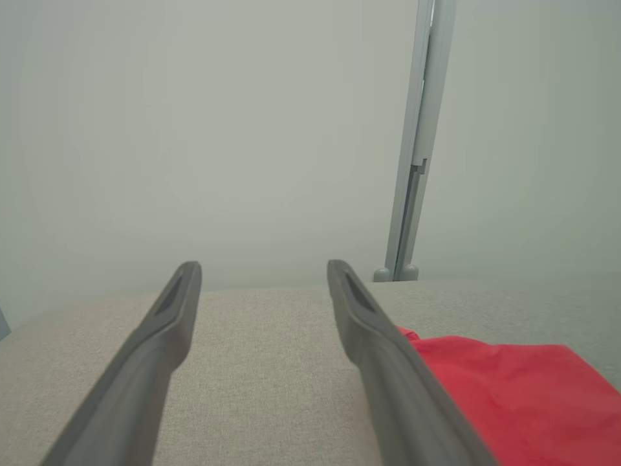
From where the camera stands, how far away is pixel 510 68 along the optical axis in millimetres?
706

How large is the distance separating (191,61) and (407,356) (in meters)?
0.67

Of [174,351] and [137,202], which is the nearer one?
[174,351]

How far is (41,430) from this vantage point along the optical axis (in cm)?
23.3

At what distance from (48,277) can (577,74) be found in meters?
1.26

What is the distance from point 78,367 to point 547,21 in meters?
1.00

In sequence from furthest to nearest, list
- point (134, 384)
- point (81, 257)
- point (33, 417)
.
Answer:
point (81, 257), point (33, 417), point (134, 384)

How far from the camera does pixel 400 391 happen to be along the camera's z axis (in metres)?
0.07

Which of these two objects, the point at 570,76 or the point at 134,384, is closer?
the point at 134,384

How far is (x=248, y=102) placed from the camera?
62.9 centimetres

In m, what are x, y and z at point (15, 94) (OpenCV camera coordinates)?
(-0.553, -0.264, 0.525)

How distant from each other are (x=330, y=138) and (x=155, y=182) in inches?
14.99

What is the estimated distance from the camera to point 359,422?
26.1 cm

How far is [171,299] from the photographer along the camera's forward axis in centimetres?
8.2

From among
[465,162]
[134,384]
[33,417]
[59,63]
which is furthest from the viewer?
[465,162]

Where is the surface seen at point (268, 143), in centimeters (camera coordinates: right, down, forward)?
(-8.7, -18.8, 66.2)

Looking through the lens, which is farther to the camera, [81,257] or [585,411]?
[81,257]

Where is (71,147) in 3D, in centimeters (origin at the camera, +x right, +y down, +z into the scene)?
(-47.6, -17.4, 57.9)

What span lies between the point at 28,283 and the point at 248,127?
624 millimetres

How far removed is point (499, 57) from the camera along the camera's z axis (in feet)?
2.28

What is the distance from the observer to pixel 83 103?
56.0 centimetres

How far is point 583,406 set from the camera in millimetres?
256

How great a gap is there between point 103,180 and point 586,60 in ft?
3.46
